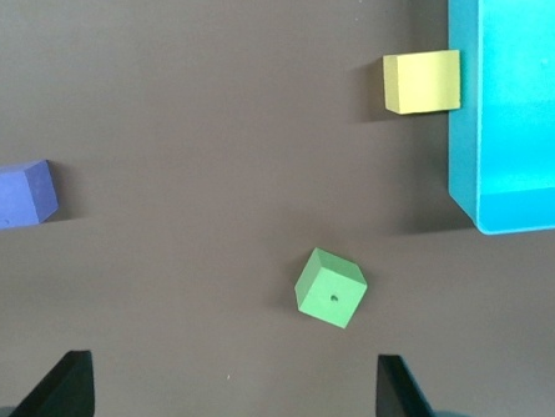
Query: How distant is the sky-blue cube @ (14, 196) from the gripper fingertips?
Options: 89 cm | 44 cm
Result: 44 cm
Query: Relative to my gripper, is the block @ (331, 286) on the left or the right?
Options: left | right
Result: right
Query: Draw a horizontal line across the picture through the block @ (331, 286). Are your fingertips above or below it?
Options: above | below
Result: below
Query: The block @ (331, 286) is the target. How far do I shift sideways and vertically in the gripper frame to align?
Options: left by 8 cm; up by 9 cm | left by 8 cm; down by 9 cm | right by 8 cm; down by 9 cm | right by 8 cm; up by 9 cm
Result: right by 8 cm; down by 9 cm
